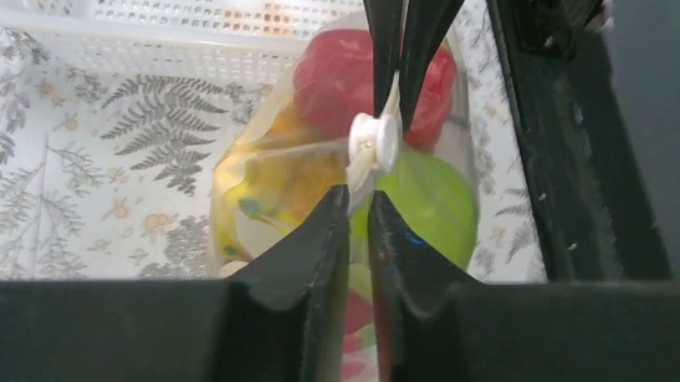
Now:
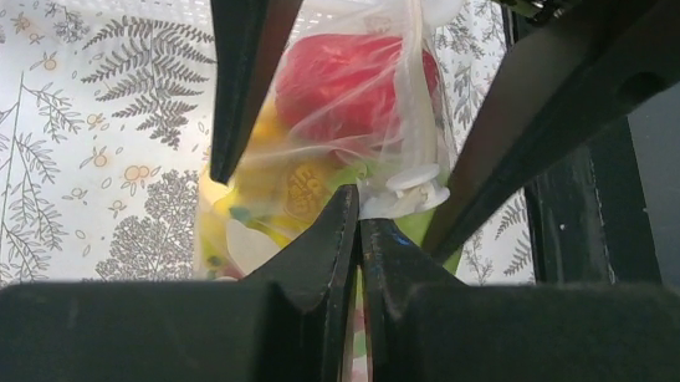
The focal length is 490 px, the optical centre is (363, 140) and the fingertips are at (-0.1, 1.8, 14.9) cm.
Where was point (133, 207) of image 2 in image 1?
[154, 254]
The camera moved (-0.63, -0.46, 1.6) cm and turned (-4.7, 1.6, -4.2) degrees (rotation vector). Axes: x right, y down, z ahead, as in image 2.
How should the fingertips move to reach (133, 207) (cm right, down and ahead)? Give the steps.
In image 1: (154, 254)
Lens distortion: small
With the camera's turn undone = (154, 254) rotated by (4.7, -1.6, 4.2) degrees = (134, 198)
Parallax in y = 198 - 207 = -9 px, too small to triangulate
Depth by eye ≈ 34.5 cm
Right of the camera = (x - centre x) * depth / focal length = (133 - 363) * 34.5 / 490 = -16.2 cm
Down from the camera = (y - centre y) * depth / focal length = (207 - 140) * 34.5 / 490 = 4.7 cm
From the fingertips = (right, down, depth) - fingertips = (-16.2, 4.7, 34.5) - (-0.1, 1.8, 14.9) = (-16.1, 2.9, 19.6) cm
Would closing now pinch that exact spot? no
